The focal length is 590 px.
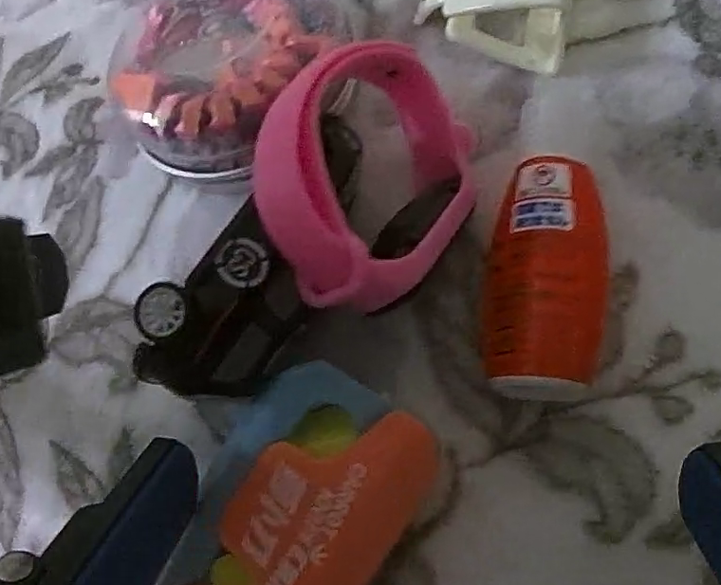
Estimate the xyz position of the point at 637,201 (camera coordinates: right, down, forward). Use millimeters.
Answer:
(70, -23, 136)

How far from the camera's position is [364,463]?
10.8cm

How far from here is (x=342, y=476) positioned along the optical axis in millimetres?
108

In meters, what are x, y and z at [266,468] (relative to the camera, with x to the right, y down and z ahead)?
(-0.019, 0.035, 0.111)

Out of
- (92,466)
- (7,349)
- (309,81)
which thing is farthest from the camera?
(92,466)

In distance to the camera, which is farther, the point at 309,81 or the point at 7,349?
the point at 309,81

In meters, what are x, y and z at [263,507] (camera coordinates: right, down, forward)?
(-0.020, 0.042, 0.109)

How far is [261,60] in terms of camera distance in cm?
14.0

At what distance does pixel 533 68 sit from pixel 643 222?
0.055m

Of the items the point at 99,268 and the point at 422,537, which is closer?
the point at 422,537

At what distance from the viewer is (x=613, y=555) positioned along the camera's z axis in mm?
112

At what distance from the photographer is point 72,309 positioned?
15.5 cm

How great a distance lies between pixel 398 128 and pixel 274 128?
0.053 m

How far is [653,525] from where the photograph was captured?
112 mm

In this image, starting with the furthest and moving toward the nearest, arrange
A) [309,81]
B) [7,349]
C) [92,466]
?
[92,466]
[309,81]
[7,349]

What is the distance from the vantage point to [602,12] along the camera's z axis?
0.157 m

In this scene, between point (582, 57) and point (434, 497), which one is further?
point (582, 57)

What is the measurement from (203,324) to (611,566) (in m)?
0.102

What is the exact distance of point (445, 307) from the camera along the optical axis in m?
0.137

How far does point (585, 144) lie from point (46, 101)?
0.603ft

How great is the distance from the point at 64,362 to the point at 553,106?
0.155 metres

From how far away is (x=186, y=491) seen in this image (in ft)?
0.354

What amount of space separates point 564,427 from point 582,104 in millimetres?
88
